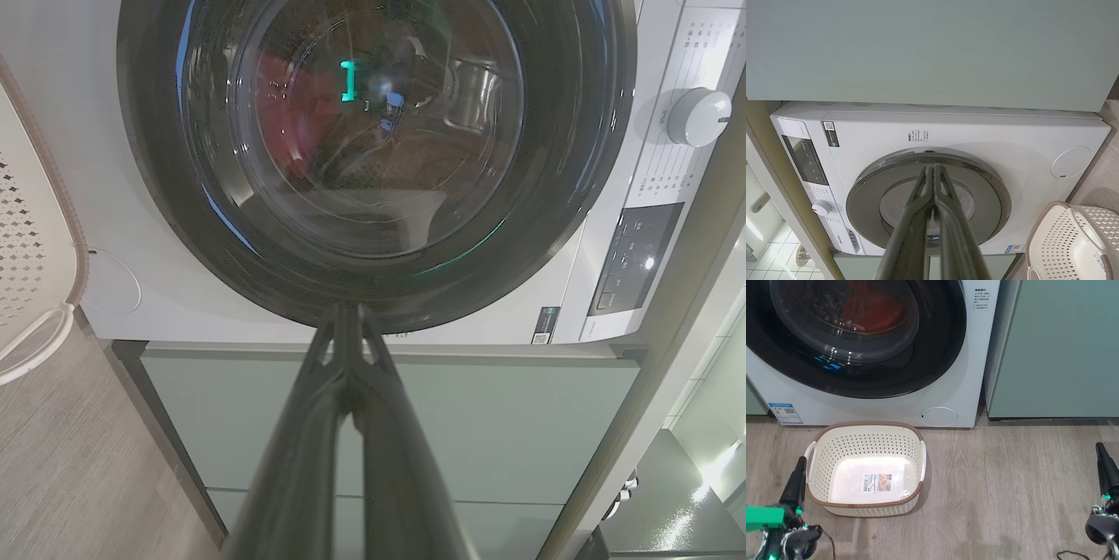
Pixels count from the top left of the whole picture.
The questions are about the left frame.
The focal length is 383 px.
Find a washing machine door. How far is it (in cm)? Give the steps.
Location: (205, 227)
Edge pixels: (139, 166), (611, 166)
Size in pixels = 611 - 139 = 472 px
Actual size ≈ 48.2 cm
Depth = focal length × actual size / size in pixels = 383 × 48.2 / 472 = 39.1 cm
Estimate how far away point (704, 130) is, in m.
0.363
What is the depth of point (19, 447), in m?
0.492
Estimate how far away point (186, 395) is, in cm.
65.5
